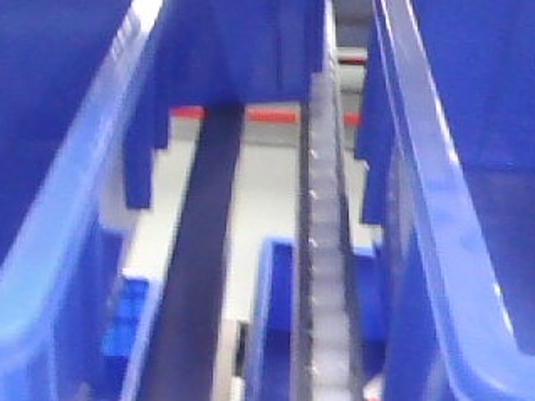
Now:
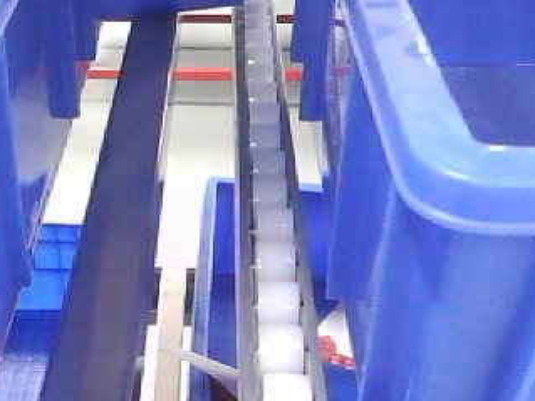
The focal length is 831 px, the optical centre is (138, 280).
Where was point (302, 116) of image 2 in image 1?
[363, 217]
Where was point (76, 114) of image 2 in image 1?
[150, 198]
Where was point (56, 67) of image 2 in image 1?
[134, 167]
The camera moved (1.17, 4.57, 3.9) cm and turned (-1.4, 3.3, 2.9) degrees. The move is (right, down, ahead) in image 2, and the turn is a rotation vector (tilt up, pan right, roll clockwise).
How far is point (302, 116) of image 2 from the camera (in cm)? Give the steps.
Match in image 1: (363, 217)
Lens distortion: small
Corrected for the turn = (363, 217) rotated by (1.4, -3.3, -2.9) degrees = (309, 188)
Disparity in y = 188 - 116 = 72 px
Pixels from centre = 188 - 280 = -92 px
Depth = (focal length × move down - pixels from centre × move ahead) / disparity = (831 × 4.57 - (-92) × 3.9) / 72 = (3797.67 - (-358.8)) / 72 = 4156.47 / 72 = 57.7 cm
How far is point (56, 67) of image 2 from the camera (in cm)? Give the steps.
Match in image 1: (134, 167)
Lens distortion: small
Corrected for the turn = (134, 167) rotated by (1.4, -3.3, -2.9) degrees = (80, 148)
Disparity in y = 148 - 67 = 81 px
Pixels from centre = 148 - 280 = -132 px
Depth = (focal length × move down - pixels from centre × move ahead) / disparity = (831 × 4.57 - (-132) × 3.9) / 81 = (3797.67 - (-514.8)) / 81 = 4312.47 / 81 = 53.2 cm
